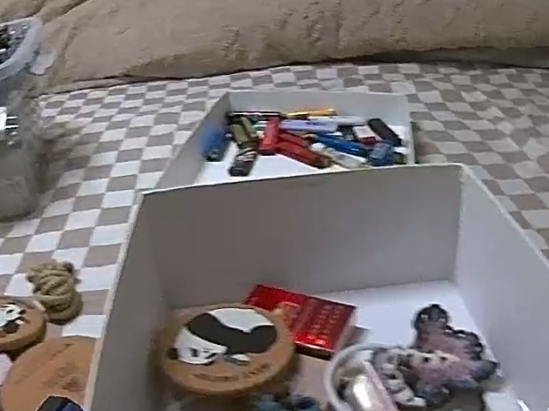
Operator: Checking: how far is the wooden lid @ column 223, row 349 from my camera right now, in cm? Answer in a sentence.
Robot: From the lens, the wooden lid @ column 223, row 349 is about 37 centimetres away.
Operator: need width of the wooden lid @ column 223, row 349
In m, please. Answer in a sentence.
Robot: The true width of the wooden lid @ column 223, row 349 is 0.09 metres.
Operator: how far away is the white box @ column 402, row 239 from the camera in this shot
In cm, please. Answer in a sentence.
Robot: The depth of the white box @ column 402, row 239 is 45 centimetres.
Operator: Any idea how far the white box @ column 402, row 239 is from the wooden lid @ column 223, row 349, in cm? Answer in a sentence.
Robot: Going straight from the white box @ column 402, row 239 to the wooden lid @ column 223, row 349 covers 18 centimetres.
